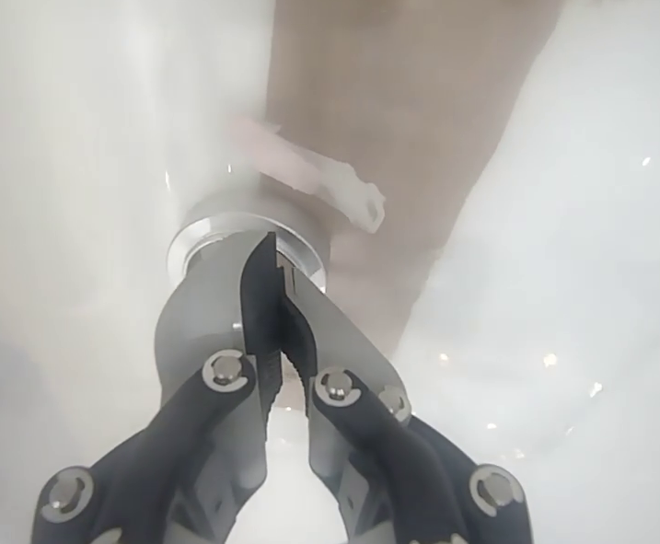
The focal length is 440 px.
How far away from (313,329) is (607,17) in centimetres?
9.5

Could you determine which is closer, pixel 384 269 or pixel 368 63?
pixel 368 63

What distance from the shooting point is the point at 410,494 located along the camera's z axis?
0.231ft

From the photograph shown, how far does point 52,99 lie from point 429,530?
0.137 meters

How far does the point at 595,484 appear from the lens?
0.224m

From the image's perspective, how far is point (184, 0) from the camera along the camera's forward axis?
99mm

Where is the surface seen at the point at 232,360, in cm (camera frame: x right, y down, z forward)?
(-2.0, 1.9, 9.1)

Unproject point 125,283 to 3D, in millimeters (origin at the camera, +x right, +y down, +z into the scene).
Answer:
(-78, 4, 161)

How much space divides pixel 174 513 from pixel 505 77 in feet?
0.379

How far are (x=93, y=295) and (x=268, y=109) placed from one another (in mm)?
107

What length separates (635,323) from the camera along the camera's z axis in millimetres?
158

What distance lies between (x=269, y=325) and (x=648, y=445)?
194 millimetres

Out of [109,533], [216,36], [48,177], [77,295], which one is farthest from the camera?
[77,295]

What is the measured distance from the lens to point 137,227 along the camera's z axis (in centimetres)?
14.4

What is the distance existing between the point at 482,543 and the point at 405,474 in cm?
1.5

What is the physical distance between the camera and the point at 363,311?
0.533ft

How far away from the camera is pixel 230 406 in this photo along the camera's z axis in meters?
0.083

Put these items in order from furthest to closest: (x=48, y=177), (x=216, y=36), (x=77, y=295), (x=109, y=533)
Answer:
(x=77, y=295) → (x=48, y=177) → (x=216, y=36) → (x=109, y=533)

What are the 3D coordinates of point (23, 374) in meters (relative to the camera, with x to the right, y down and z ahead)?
(-0.148, 0.050, 0.197)

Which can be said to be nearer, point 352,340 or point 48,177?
point 352,340

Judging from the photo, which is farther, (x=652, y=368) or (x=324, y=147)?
(x=652, y=368)

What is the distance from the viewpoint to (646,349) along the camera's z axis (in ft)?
0.545

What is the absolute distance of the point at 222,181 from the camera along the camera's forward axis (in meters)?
0.130
